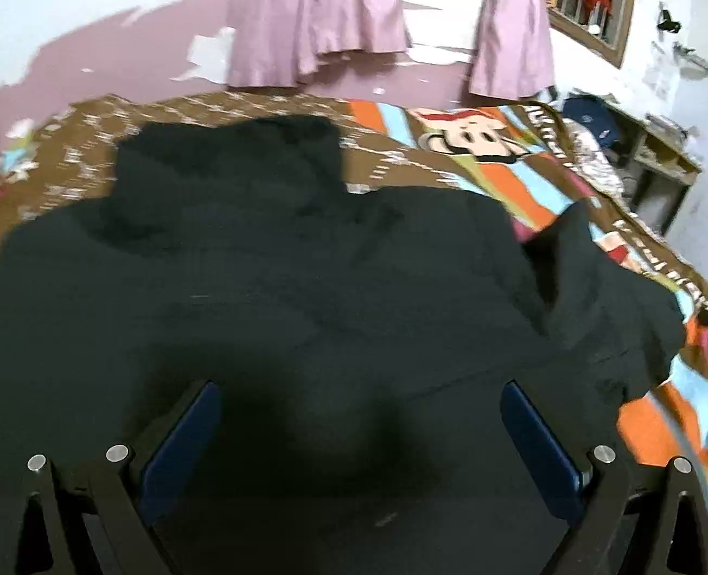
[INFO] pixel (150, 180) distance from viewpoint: 21.9 cm
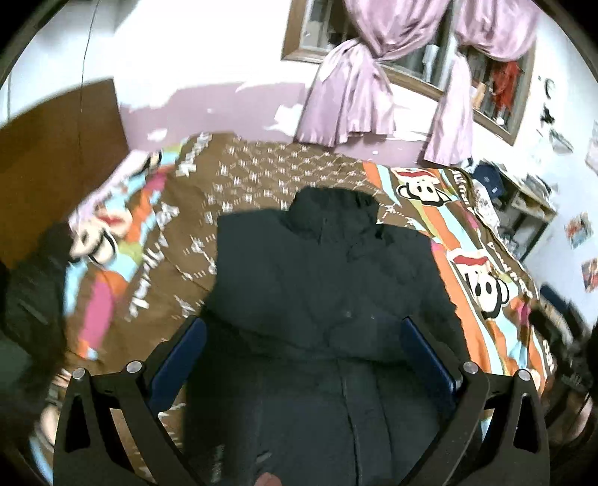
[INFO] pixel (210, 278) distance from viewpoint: 41.2 cm
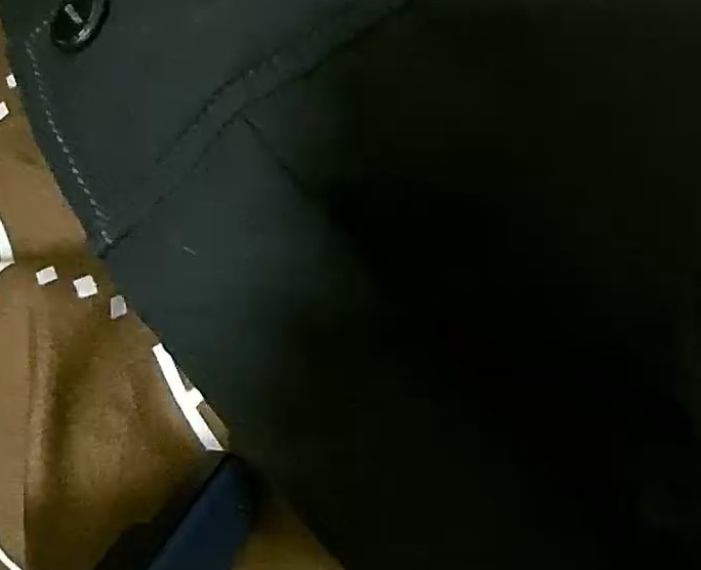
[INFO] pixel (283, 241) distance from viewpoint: 10.0 cm
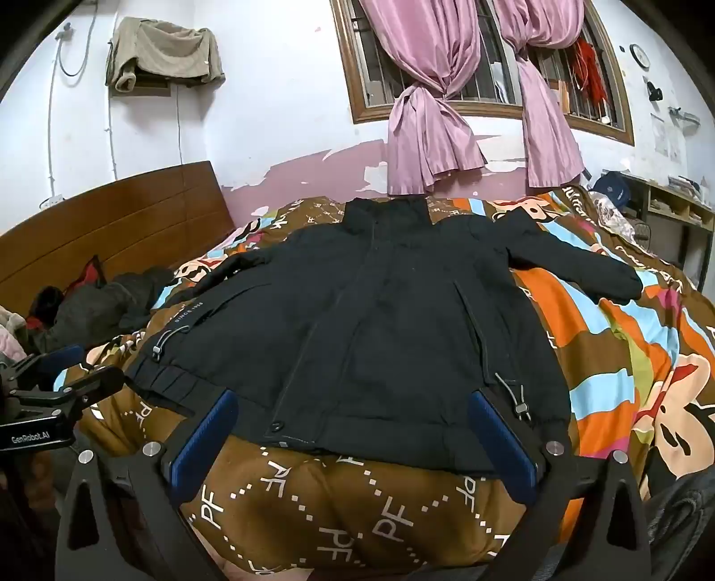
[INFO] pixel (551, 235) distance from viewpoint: 51.4 cm
